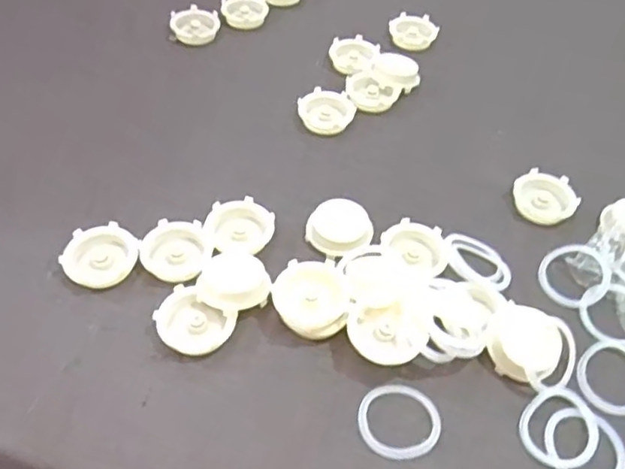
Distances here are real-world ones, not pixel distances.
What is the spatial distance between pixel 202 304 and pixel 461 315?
0.20m

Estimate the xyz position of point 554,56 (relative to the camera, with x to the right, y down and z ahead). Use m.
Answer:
(0.317, -0.233, 0.783)

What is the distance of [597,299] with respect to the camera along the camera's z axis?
0.50 m

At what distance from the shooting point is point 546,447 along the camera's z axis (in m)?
0.42

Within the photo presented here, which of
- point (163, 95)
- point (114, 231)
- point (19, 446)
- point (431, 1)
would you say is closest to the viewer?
point (19, 446)

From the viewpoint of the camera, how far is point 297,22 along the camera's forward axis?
29.68 inches

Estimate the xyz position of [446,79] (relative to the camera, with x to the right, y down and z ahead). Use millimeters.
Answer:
(155, -180, 693)

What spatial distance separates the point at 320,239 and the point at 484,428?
20.1 centimetres

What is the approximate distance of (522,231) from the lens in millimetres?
554

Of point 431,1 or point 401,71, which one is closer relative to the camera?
point 401,71

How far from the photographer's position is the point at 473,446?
422 mm

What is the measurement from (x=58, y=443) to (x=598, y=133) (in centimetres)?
60.8

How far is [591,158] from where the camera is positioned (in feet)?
2.04

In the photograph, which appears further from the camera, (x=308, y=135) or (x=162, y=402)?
(x=308, y=135)

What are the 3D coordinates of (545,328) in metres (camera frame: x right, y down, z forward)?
(0.180, 0.072, 0.461)

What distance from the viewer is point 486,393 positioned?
45.1 cm

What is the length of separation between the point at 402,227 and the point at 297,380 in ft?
0.56

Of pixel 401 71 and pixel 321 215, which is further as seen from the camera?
pixel 401 71

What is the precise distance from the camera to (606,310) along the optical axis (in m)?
0.50

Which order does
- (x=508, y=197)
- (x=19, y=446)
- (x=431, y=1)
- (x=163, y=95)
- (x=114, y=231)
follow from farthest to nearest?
(x=431, y=1)
(x=163, y=95)
(x=508, y=197)
(x=114, y=231)
(x=19, y=446)

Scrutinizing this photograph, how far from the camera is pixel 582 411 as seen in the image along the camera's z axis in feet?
1.45

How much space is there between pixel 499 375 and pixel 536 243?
0.15m

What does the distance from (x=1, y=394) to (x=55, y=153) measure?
24.6 centimetres
